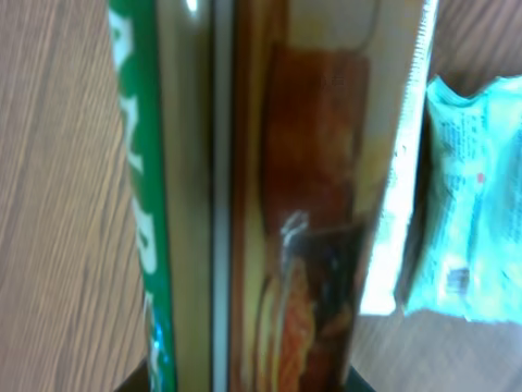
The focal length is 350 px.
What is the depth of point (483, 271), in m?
0.17
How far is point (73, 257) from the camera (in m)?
0.29
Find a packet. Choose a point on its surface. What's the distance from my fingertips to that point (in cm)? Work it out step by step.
Where the fingertips would meet: pixel (244, 324), depth ≈ 9.5 cm
Packet: pixel (502, 267), depth ≈ 17.1 cm
Forward = object depth - fingertip depth = 17.1 - 9.5 = 7.6 cm
Right of the fingertips ≈ 12.6 cm
Down from the fingertips ≈ 0.1 cm
Straight-line distance = sqrt(forward^2 + right^2 + down^2) = sqrt(7.6^2 + 12.6^2 + 0.1^2) = 14.7 cm
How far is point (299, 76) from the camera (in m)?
0.06
